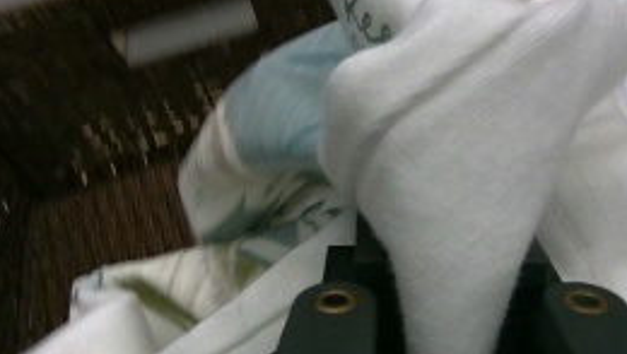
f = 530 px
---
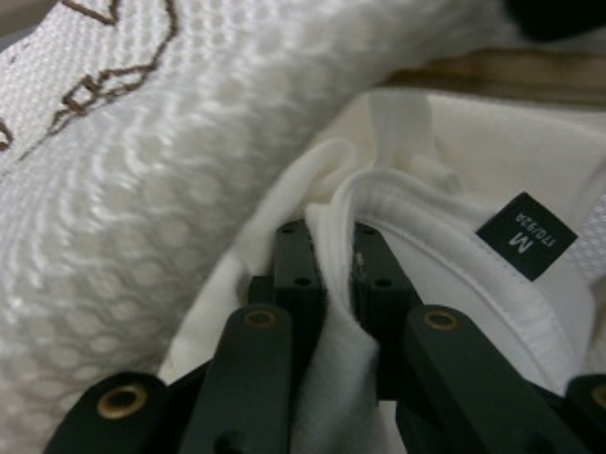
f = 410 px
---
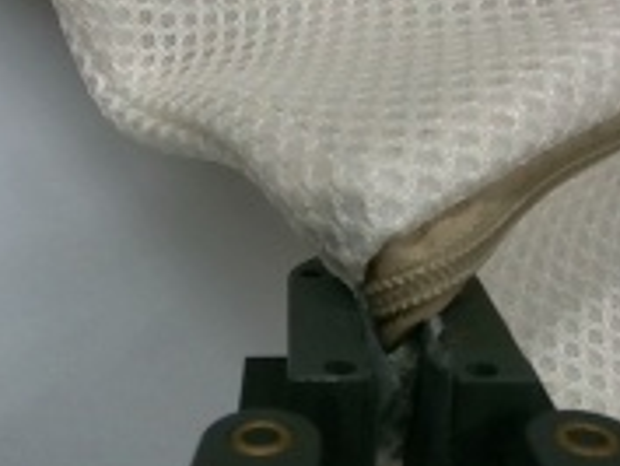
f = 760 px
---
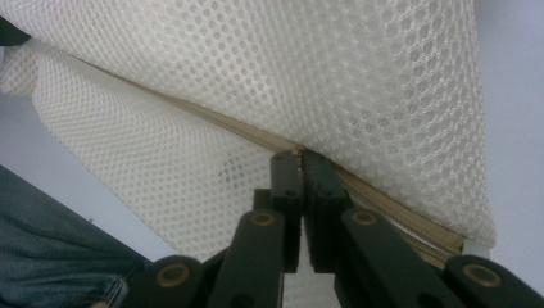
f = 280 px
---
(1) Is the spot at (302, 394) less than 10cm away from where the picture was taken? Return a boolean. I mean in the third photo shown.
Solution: true
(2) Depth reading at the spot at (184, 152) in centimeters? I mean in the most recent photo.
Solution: 14.6cm
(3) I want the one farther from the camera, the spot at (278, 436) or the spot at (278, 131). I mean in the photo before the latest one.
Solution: the spot at (278, 131)
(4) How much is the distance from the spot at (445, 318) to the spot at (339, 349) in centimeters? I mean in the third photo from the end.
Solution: 2.0cm
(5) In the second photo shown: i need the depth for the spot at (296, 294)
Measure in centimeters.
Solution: 7.9cm
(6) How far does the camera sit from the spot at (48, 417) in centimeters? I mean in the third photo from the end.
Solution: 6.3cm
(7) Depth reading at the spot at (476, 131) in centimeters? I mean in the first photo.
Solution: 7.3cm
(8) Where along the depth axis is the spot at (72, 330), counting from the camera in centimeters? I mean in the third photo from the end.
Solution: 6.1cm
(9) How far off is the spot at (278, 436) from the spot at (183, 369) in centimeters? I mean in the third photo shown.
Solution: 7.7cm
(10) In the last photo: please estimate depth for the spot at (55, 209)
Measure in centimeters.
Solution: 28.2cm
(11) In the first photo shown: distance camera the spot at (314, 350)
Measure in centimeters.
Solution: 6.3cm
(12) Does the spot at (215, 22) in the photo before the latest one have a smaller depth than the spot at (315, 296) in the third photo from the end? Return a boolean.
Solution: false
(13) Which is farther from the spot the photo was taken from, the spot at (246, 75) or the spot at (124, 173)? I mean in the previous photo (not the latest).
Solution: the spot at (124, 173)
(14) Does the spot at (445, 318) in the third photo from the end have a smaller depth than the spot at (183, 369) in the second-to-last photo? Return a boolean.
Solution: true
